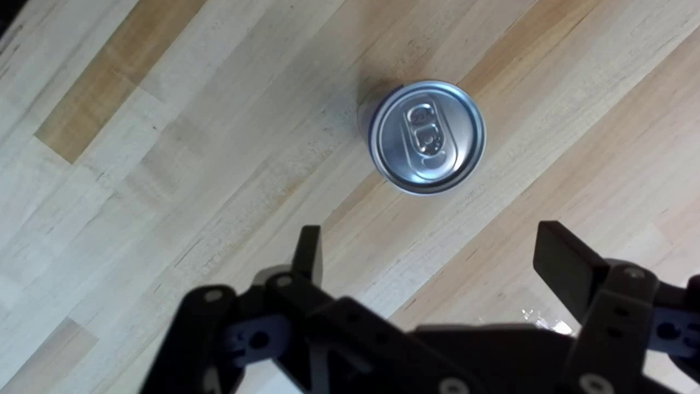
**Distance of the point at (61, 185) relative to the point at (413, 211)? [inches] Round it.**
Estimated: 11 inches.

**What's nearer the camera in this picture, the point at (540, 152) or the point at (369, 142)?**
The point at (369, 142) is in front.

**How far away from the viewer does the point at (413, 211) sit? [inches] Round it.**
I'd estimate 13 inches.

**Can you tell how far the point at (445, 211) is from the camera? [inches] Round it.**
Roughly 13 inches.

